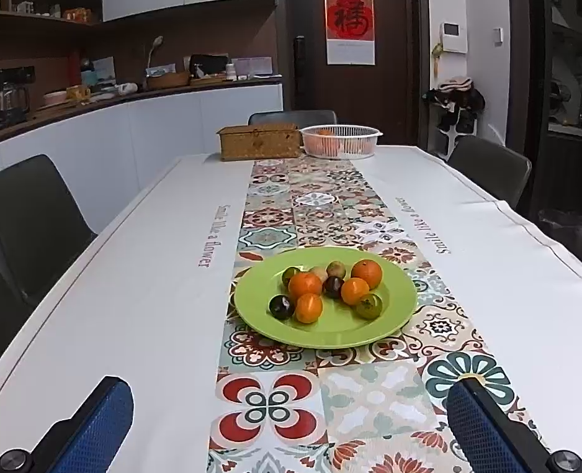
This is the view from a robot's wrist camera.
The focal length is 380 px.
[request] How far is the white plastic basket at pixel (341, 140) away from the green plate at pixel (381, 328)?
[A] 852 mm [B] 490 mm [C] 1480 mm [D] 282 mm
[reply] A
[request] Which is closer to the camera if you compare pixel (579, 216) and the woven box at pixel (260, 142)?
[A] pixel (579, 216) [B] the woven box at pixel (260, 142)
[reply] B
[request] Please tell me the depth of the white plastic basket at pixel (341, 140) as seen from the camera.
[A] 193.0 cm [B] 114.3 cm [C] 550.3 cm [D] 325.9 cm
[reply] B
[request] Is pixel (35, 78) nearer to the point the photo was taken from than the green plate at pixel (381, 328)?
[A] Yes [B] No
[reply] B
